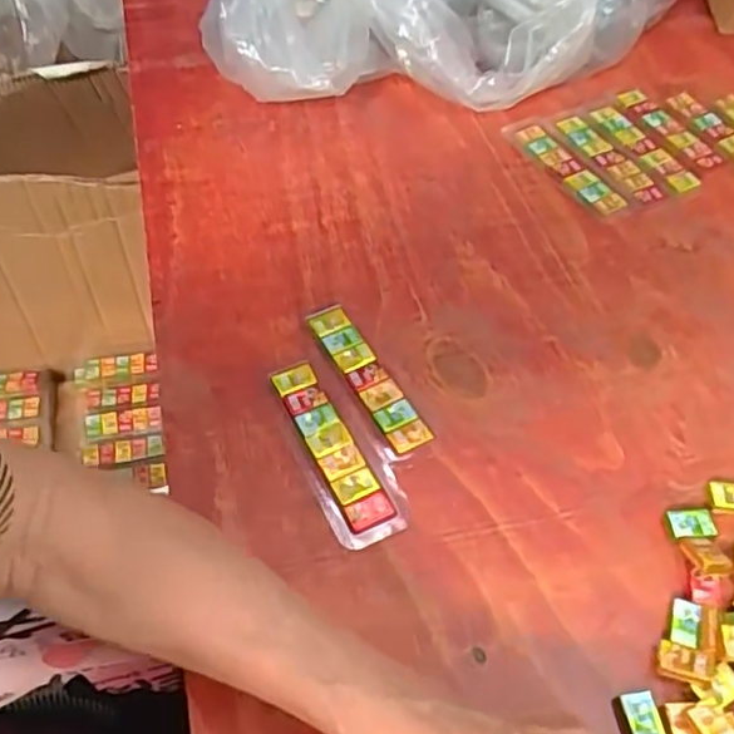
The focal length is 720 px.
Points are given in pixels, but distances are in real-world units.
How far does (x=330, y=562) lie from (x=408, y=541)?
4.5cm

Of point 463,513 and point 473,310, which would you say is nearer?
point 463,513

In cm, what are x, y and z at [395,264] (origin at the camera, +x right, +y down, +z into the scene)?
(2.2, -7.6, 54.0)

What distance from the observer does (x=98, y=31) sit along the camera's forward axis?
1445 mm

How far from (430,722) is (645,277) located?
0.376 metres

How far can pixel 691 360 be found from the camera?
0.502 metres

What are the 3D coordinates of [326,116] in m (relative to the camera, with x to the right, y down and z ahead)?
(-0.035, -0.222, 0.647)

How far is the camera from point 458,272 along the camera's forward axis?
1.781 feet

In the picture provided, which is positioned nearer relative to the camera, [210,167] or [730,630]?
[730,630]

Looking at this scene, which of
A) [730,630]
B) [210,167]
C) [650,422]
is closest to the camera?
[730,630]

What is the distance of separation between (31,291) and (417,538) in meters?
0.578

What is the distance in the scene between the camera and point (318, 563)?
1.313ft

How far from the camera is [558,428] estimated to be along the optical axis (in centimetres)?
46.3

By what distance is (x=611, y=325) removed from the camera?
51.2 cm

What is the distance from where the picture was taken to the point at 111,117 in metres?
1.055

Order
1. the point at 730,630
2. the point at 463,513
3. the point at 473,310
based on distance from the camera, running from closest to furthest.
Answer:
the point at 730,630 → the point at 463,513 → the point at 473,310

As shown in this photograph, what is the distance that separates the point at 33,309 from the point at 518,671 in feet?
2.195

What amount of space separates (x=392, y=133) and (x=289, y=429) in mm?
314

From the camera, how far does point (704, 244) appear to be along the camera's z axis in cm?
57.1

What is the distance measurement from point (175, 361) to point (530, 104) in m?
0.419

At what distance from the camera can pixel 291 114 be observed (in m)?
0.647

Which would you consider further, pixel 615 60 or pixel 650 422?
pixel 615 60

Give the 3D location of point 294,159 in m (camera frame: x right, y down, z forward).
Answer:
(-0.061, -0.173, 0.608)
